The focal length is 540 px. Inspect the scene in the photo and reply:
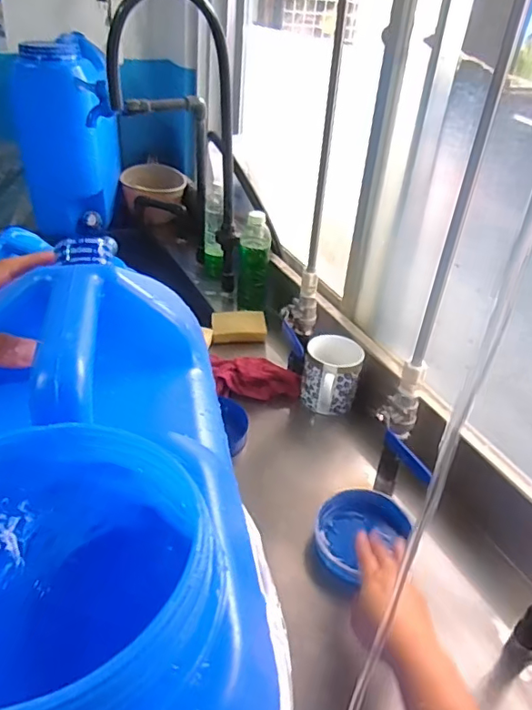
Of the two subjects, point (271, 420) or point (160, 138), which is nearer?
point (271, 420)

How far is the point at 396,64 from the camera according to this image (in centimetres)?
79.0

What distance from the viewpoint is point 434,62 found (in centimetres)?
75.1

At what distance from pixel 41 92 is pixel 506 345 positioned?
1.050m

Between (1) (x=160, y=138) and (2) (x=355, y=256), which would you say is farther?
(1) (x=160, y=138)

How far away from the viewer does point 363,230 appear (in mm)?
940

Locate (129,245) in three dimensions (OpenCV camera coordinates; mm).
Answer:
(-331, -268, 1320)

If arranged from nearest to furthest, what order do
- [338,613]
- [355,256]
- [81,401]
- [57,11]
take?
[81,401], [338,613], [355,256], [57,11]

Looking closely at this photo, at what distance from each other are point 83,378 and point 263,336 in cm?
75.0

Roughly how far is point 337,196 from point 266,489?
24.56 inches

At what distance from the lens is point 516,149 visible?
63.7cm

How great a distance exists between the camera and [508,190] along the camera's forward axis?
2.183ft

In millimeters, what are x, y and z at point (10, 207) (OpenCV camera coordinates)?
(-702, -405, 1495)

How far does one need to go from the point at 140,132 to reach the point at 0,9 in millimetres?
398

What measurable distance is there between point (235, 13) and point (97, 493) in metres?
1.399

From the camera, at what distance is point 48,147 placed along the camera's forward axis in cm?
120.9

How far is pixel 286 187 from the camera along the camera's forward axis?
4.791ft

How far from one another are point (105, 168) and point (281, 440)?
32.52 inches

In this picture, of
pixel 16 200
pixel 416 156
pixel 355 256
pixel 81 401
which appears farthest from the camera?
pixel 16 200

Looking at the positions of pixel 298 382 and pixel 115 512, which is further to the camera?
pixel 298 382

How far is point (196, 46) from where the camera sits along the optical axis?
4.341ft

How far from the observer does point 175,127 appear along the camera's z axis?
1.512m

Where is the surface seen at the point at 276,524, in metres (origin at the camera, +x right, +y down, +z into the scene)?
(0.013, 0.214, 0.692)
